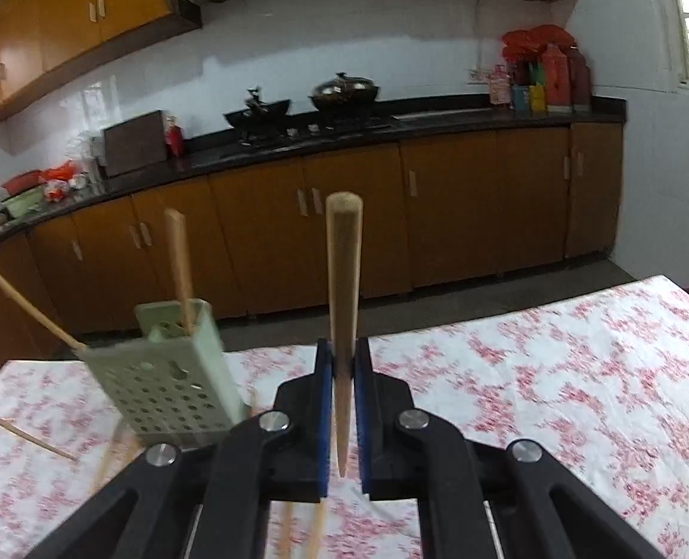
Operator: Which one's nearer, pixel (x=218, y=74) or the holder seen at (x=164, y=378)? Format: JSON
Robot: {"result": "holder seen at (x=164, y=378)"}
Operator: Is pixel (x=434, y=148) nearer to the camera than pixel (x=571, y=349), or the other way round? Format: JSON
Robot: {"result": "pixel (x=571, y=349)"}
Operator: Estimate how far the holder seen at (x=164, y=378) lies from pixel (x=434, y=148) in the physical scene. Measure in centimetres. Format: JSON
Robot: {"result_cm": 130}
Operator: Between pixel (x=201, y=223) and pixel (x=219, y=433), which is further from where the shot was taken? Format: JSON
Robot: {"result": "pixel (x=201, y=223)"}
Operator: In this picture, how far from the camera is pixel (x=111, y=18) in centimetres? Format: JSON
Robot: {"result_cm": 111}
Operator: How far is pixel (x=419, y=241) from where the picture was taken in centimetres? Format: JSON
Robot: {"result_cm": 151}
